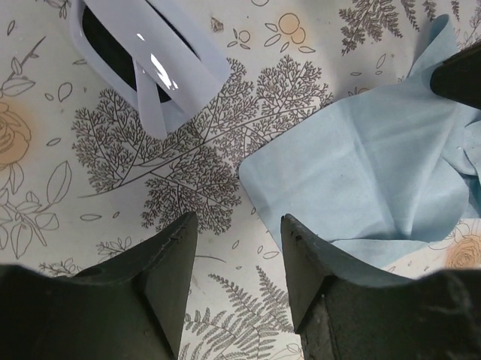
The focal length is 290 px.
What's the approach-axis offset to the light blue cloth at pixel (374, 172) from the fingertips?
42 millimeters
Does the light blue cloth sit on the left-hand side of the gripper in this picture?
no
